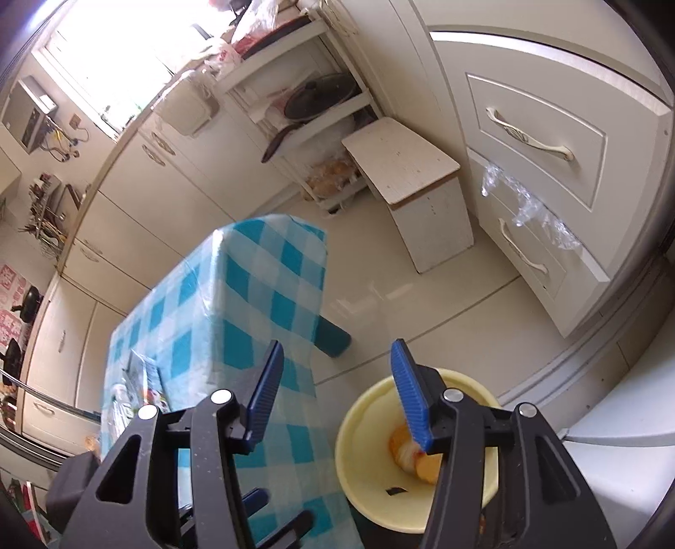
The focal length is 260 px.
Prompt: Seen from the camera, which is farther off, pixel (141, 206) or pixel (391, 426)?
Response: In terms of distance to the camera, between pixel (141, 206) and pixel (391, 426) the larger belongs to pixel (141, 206).

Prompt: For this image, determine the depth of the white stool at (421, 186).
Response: Relative to the camera, the white stool at (421, 186) sits at a depth of 44.1 centimeters.

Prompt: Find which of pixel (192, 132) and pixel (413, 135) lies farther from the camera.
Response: Checking pixel (192, 132) against pixel (413, 135), the farther from the camera turns out to be pixel (192, 132).

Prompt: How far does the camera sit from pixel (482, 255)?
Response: The picture puts pixel (482, 255) at a depth of 57.8 centimeters.

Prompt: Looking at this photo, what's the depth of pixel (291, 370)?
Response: From the look of it, pixel (291, 370) is 38.3 centimeters from the camera.

